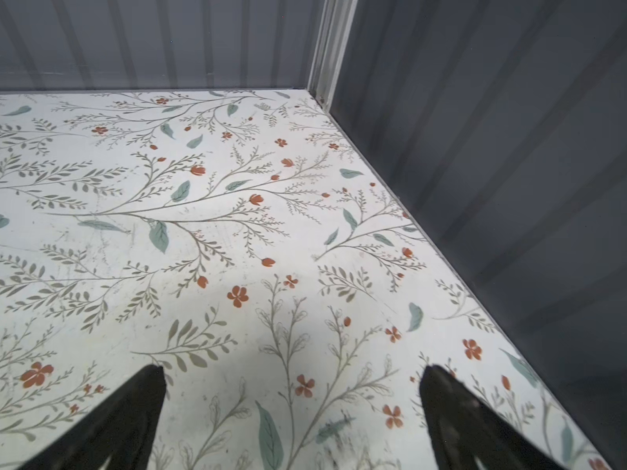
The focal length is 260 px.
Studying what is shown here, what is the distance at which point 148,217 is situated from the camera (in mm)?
233

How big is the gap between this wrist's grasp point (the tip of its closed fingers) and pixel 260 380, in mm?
101

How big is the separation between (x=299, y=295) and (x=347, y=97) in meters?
0.365

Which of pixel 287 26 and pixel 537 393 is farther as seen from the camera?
pixel 287 26

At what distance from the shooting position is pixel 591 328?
0.240m

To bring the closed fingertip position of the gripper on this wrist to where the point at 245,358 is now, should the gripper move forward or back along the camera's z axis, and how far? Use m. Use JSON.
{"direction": "forward", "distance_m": 0.091}

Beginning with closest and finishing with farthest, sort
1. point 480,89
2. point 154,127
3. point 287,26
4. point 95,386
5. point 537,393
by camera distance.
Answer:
point 95,386
point 537,393
point 480,89
point 154,127
point 287,26

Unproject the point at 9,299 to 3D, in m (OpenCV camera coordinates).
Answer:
(-0.212, 0.042, 0.169)

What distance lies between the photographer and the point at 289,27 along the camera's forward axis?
0.415m

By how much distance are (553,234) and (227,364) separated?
29.0cm

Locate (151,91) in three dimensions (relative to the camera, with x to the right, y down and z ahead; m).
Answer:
(-0.230, -0.190, 0.352)

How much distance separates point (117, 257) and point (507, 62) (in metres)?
0.375

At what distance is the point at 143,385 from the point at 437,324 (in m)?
0.230

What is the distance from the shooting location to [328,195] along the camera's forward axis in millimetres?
308

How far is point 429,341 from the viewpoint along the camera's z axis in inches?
9.01

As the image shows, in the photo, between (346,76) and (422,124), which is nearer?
(422,124)

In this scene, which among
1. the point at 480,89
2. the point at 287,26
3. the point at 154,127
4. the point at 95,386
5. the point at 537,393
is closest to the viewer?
the point at 95,386

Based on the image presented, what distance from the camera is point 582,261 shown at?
23.5 centimetres

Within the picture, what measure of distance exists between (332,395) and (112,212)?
0.236m

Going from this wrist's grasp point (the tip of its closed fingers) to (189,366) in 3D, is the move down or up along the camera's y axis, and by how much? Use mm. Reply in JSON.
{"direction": "down", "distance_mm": 35}

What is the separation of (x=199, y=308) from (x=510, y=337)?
1.037 ft

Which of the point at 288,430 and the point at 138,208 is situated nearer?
the point at 288,430

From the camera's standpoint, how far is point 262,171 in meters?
0.307

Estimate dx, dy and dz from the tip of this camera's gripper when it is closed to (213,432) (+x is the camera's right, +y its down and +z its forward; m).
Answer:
(-0.053, 0.064, 0.063)

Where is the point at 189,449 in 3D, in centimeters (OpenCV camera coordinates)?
(-7.2, 11.7, 15.0)

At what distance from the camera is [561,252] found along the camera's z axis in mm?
246

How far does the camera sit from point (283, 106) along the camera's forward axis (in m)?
0.407
